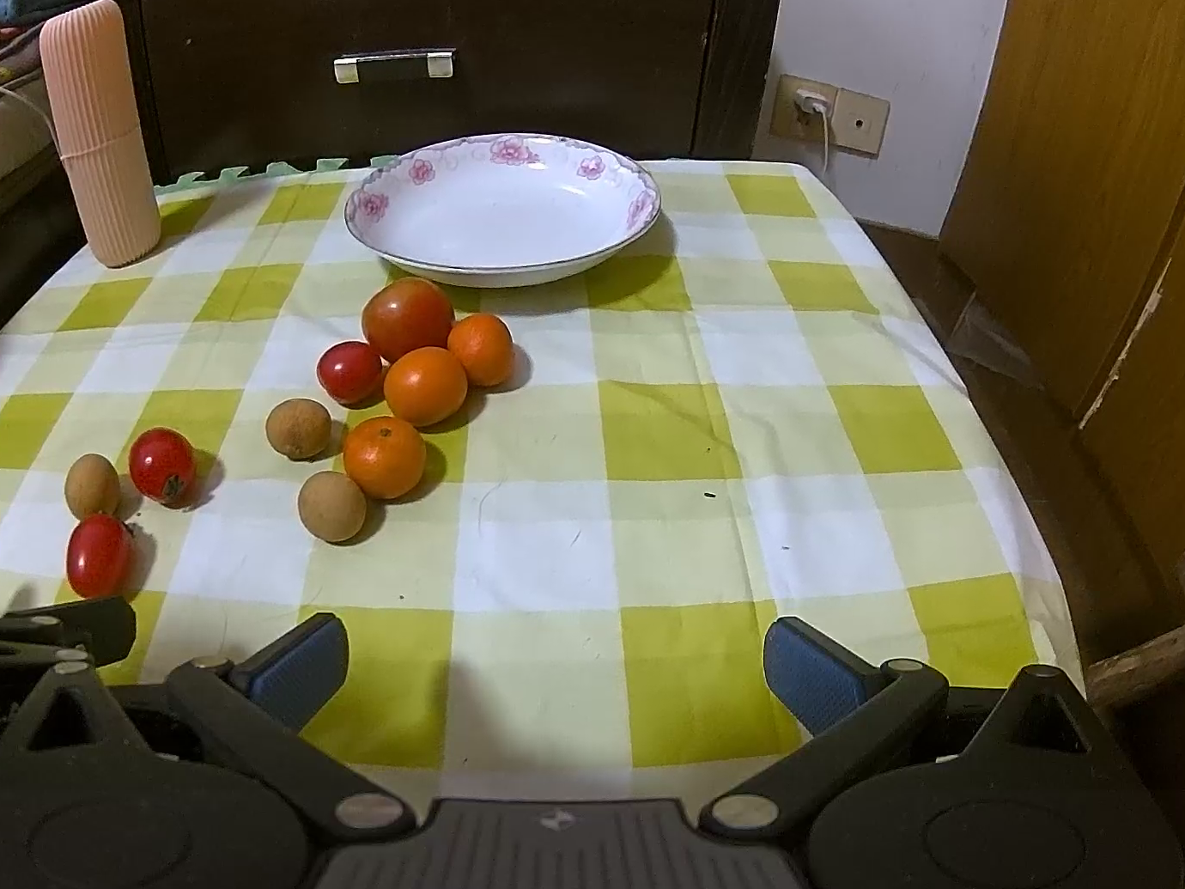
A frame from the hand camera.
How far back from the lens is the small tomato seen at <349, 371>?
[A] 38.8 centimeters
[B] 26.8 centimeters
[B]

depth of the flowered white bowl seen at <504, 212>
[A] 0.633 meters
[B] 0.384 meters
[B]

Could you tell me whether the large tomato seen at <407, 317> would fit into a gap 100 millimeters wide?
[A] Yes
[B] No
[A]

